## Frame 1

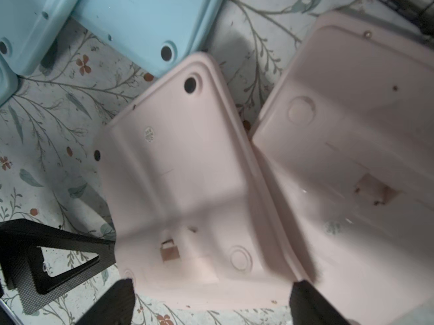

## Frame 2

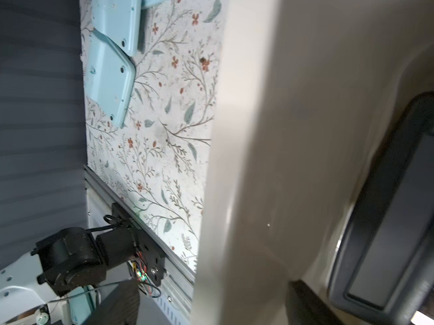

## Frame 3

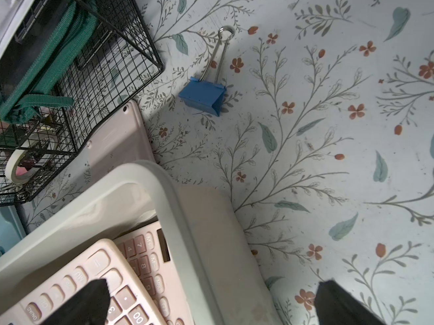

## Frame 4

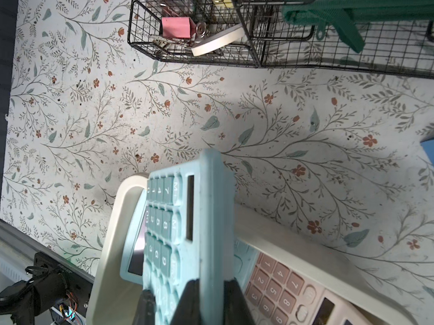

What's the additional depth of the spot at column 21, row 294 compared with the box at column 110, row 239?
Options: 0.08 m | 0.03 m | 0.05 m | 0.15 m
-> 0.15 m
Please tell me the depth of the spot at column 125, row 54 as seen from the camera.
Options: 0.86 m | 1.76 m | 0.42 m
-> 0.42 m
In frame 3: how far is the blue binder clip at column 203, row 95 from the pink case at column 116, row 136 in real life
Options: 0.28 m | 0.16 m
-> 0.16 m
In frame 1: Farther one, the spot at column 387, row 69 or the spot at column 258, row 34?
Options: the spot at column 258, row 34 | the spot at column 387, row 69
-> the spot at column 258, row 34
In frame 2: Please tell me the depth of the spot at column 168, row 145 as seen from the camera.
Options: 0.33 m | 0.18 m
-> 0.33 m
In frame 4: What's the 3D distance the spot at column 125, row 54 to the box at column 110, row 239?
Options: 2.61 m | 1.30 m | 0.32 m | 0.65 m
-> 0.32 m
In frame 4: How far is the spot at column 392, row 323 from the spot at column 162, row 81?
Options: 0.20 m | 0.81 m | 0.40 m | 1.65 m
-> 0.40 m
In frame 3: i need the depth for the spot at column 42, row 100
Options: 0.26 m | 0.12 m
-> 0.26 m
